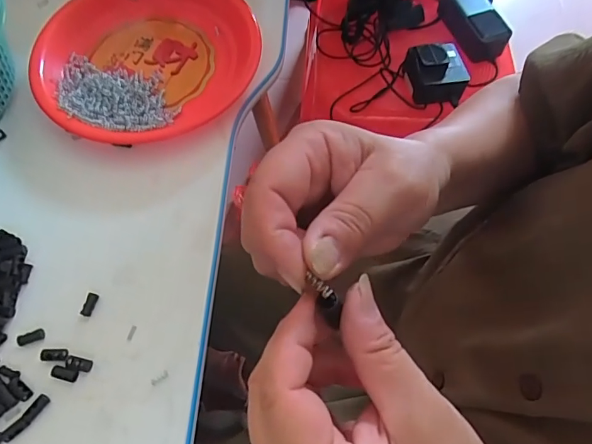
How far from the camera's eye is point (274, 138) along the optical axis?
991 mm

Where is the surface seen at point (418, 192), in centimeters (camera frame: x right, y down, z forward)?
(5.3, -1.3, 19.2)

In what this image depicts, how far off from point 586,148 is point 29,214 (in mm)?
442

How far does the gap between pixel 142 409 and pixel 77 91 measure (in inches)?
12.52

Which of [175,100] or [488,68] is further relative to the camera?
[488,68]

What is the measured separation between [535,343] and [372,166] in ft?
0.497

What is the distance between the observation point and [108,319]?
1.182 ft

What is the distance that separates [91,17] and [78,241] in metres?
0.269

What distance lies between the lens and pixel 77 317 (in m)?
0.359

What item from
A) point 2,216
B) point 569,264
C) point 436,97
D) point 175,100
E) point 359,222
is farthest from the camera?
point 436,97

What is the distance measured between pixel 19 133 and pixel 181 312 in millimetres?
261

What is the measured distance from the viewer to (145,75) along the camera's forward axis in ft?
1.527

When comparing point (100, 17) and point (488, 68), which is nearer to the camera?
point (100, 17)

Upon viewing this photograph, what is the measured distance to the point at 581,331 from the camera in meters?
0.235

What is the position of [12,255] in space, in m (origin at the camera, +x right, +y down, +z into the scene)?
(-0.245, 0.029, 0.379)

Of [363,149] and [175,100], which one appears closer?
[363,149]

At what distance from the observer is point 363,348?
17.1cm

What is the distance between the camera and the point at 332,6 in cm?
93.4

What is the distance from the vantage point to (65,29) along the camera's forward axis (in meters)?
0.473

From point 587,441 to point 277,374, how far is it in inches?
6.51

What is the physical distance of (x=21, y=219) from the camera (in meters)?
0.398

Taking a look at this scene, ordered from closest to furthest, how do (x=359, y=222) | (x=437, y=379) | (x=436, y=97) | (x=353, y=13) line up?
1. (x=359, y=222)
2. (x=437, y=379)
3. (x=436, y=97)
4. (x=353, y=13)

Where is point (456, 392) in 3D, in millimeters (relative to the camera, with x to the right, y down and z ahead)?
(105, 111, 298)
